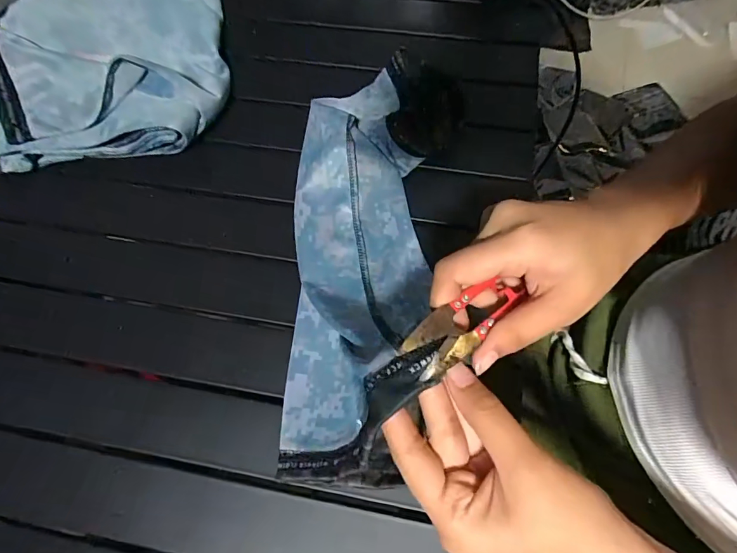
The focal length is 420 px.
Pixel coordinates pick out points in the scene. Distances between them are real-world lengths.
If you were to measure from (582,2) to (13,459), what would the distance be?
1334 millimetres

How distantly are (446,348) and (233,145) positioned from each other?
1.069 feet

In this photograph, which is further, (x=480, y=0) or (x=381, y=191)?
(x=480, y=0)

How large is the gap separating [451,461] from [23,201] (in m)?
0.457

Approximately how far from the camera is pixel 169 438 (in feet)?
1.060

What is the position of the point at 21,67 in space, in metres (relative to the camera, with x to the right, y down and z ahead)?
(-0.342, -0.206, 0.413)

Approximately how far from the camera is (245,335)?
35.2cm

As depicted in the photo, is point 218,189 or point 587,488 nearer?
point 587,488

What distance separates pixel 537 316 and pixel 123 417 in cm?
31.5

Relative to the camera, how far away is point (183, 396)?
1.096ft

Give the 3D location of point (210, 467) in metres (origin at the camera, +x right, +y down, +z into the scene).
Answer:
(-0.120, 0.145, 0.317)

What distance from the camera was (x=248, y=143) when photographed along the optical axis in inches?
16.73

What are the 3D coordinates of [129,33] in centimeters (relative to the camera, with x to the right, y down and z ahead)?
(-26.5, -27.0, 46.5)

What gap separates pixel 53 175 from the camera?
41.4 centimetres

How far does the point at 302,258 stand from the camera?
13.57 inches

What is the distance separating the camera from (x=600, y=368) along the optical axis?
0.361 metres

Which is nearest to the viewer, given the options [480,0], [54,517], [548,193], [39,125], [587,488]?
[587,488]

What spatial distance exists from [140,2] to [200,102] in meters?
0.187

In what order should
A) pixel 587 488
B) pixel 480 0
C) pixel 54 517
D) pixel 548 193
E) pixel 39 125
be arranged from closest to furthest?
pixel 587 488
pixel 54 517
pixel 39 125
pixel 480 0
pixel 548 193

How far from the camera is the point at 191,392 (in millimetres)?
335

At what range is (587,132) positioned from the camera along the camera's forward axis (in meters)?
0.850

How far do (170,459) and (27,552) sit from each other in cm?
11.4

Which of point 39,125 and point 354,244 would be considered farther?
point 39,125
